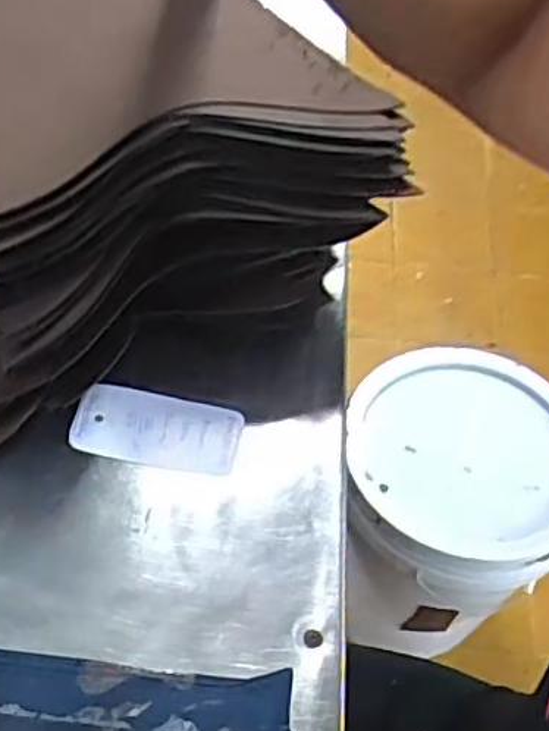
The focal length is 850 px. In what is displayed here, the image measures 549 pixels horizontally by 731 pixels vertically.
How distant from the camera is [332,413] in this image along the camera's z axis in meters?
0.555

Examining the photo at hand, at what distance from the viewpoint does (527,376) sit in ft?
3.618

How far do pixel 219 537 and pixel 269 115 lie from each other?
241mm

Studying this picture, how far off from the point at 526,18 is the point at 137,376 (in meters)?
0.285

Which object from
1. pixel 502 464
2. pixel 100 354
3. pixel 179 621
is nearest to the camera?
pixel 179 621

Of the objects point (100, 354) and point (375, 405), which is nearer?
point (100, 354)

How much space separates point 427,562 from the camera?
3.128 ft

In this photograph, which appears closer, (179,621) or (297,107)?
(179,621)

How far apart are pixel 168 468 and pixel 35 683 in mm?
153

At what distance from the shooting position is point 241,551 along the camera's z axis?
0.480m

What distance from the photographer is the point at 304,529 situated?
0.493 metres

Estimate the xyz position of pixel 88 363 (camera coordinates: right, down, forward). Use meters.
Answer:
(-0.109, 0.000, 0.500)

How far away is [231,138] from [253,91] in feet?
0.108

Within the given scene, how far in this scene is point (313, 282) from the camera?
24.27 inches

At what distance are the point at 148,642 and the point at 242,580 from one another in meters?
0.065

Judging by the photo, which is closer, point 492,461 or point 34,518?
point 34,518

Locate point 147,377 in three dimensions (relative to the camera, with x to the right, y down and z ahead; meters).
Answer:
(-0.081, 0.009, 0.542)

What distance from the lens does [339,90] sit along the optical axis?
55.9 centimetres

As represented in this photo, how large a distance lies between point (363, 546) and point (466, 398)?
0.220 metres

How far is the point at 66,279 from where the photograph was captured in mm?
475

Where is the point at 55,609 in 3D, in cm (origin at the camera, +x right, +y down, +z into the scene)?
(-12.1, 13.4, 44.4)

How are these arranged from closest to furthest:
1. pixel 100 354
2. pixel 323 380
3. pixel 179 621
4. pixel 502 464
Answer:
pixel 179 621 < pixel 100 354 < pixel 323 380 < pixel 502 464

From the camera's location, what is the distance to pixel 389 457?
102.3cm
